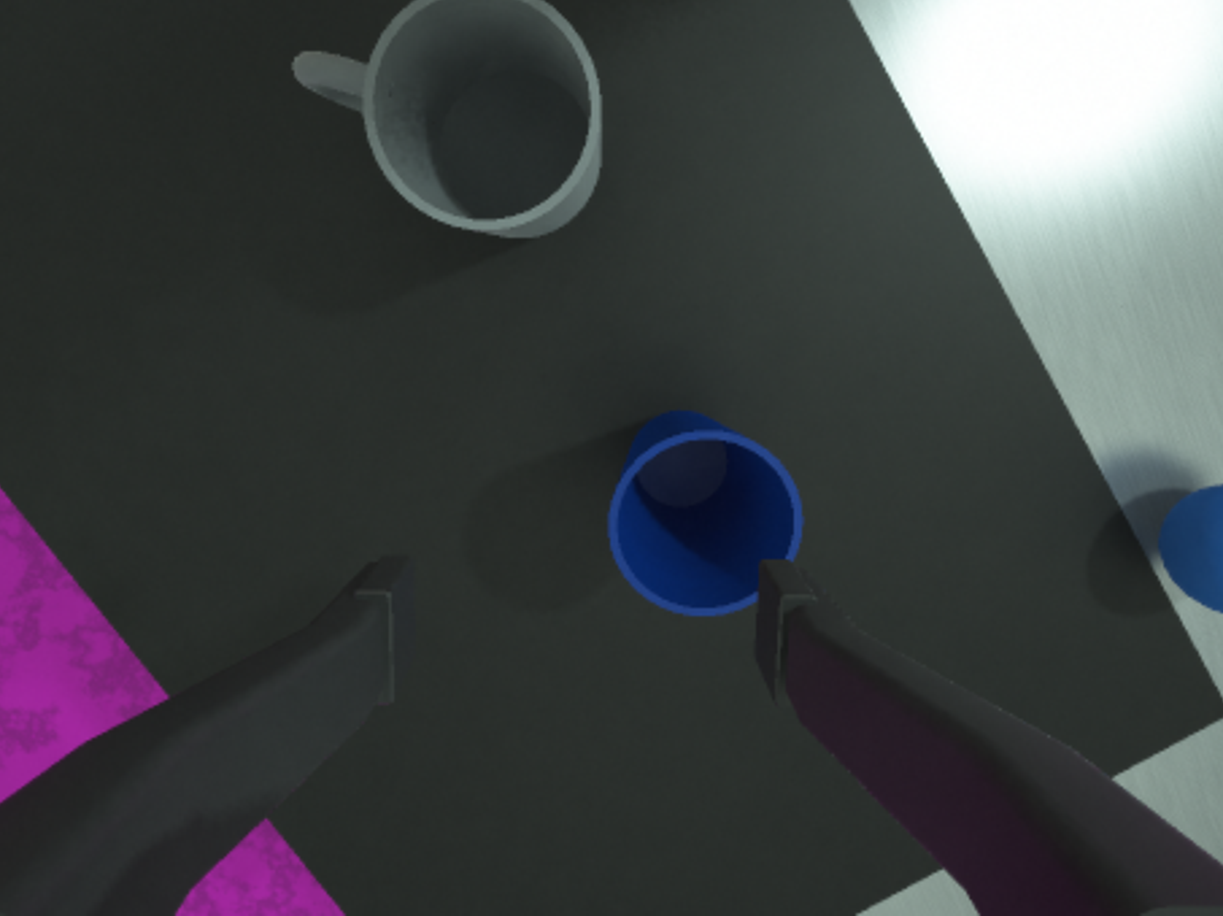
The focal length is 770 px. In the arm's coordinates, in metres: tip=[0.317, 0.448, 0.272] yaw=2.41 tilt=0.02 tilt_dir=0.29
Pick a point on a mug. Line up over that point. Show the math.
Mug: pixel (476, 109)
Spot straight below the gripper: (595, 408)
Gap right in the image ≈ -0.053 m
Gap up in the image ≈ 0.126 m
Image right, in the arm's axes = (cos(yaw), sin(yaw)) = (cos(2.41), sin(2.41)) = (-0.744, 0.668)
Image up, in the arm's axes = (-sin(yaw), cos(yaw)) = (-0.668, -0.744)
Move = gap right × image right + gap up × image up = -0.053 × (-0.744, 0.668) + 0.126 × (-0.668, -0.744) = (-0.045, -0.129) m
New position = tip + move = (0.317, 0.448) + (-0.045, -0.129) = (0.272, 0.319) m
Length of the move = √((-0.045)² + (-0.129)²) = 0.137 m
Lined up before the move (within 0.02 m)? 0.137 ≥ 0.02, so no
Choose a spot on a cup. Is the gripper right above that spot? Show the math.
Cup: pixel (700, 514)
Spot straight below the gripper: (595, 408)
Gap right in the image ≈ 0.047 m
Gap up in the image ≈ -0.044 m
Image right, in the arm's axes = (cos(yaw), sin(yaw)) = (cos(2.41), sin(2.41)) = (-0.744, 0.668)
Image up, in the arm's axes = (-sin(yaw), cos(yaw)) = (-0.668, -0.744)
Move = gap right × image right + gap up × image up = 0.047 × (-0.744, 0.668) + (-0.044) × (-0.668, -0.744) = (-0.006, 0.064) m
New position = tip + move = (0.317, 0.448) + (-0.006, 0.064) = (0.311, 0.512) m
Length of the move = √((-0.006)² + 0.064²) = 0.064 m
Lined up (within 0.02 m)? 0.064 ≥ 0.02, so no
